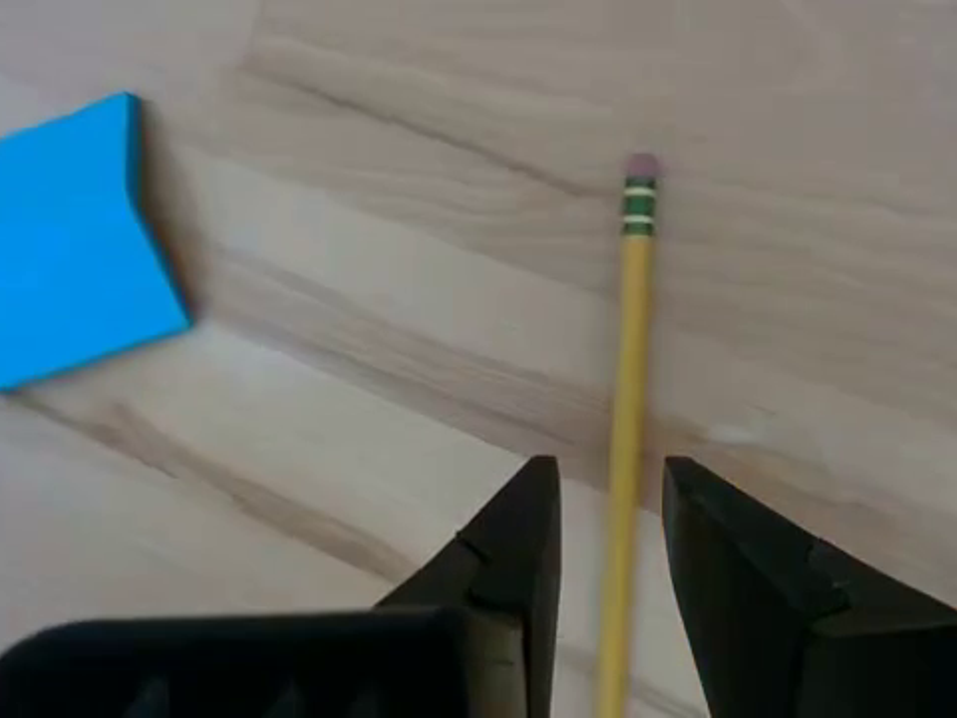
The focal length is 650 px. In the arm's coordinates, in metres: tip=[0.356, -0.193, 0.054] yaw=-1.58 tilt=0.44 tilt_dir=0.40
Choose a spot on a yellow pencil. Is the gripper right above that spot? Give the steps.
Yellow pencil: at (631, 342)
Where the gripper would land: (632, 454)
Offset right in the picture ≈ 0.000 m
Offset up in the picture ≈ 0.027 m
Picture right, in the arm's axes = (cos(yaw), sin(yaw)) = (cos(-1.58), sin(-1.58)) = (-0.009, -1.000)
Picture up, in the arm's axes = (-sin(yaw), cos(yaw)) = (1.000, -0.009)
Move = offset right · picture right + offset up · picture up = 0.000 · (-0.009, -1.000) + 0.027 · (1.000, -0.009) = (0.027, 0.000) m
New position = tip + move = (0.356, -0.193) + (0.027, 0.000) = (0.383, -0.193) m
Distance to move = √(0.027² + 0.000²) = 0.027 m
Lined up (within 0.02 m)? 0.027 ≥ 0.02, so no
